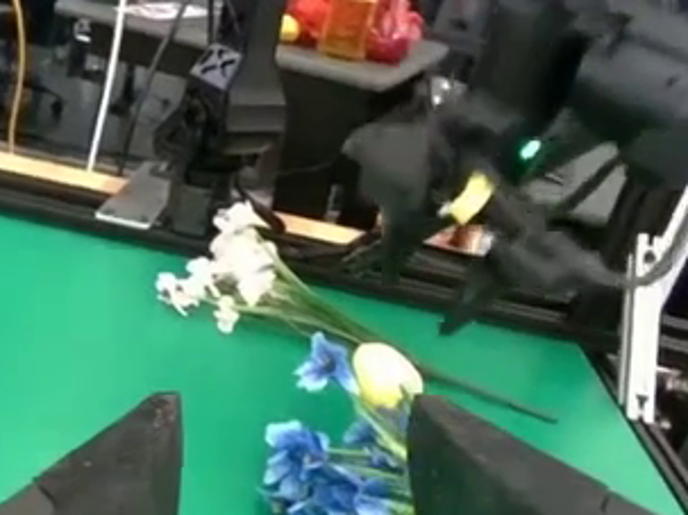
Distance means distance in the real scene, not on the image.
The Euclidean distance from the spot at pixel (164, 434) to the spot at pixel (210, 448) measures 333 millimetres.
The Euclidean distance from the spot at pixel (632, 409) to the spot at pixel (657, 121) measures 267 millimetres.
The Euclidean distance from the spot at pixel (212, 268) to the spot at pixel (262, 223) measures 98 millimetres.
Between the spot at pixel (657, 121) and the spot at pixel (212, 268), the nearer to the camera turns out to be the spot at pixel (657, 121).
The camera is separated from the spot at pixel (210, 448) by 403 millimetres.
